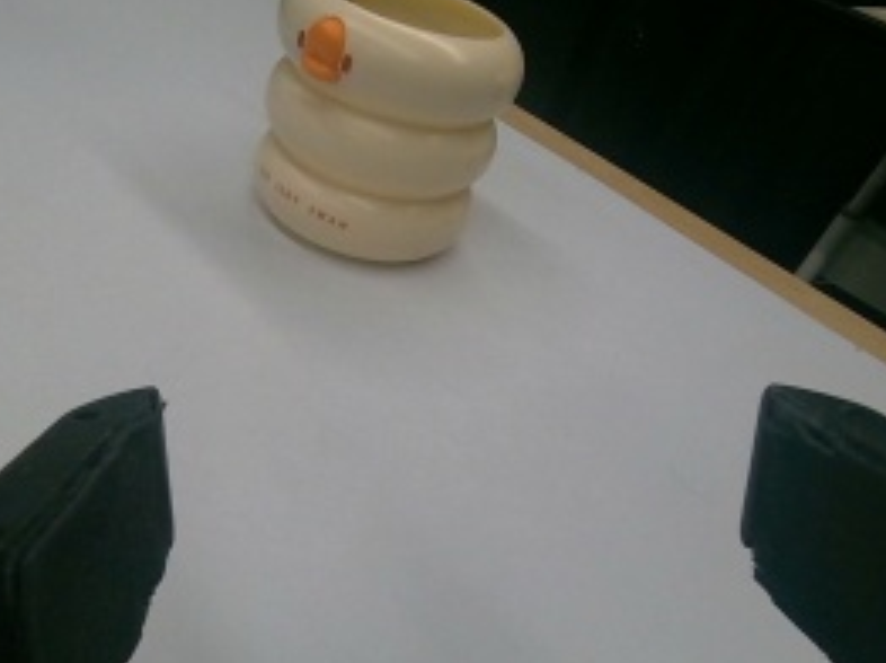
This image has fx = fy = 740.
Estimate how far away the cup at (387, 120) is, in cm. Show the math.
Real span ≈ 9.9 cm
Edge pixels: (267, 80), (492, 155)
Span in pixels = √((492 − 267)² + (155 − 80)²) = 237 px
Depth = focal length × real span / span in pixels = 740 × 9.9 / 237 = 30.9 cm
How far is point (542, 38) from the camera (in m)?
1.669
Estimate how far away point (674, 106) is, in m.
1.598
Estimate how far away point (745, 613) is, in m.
0.235
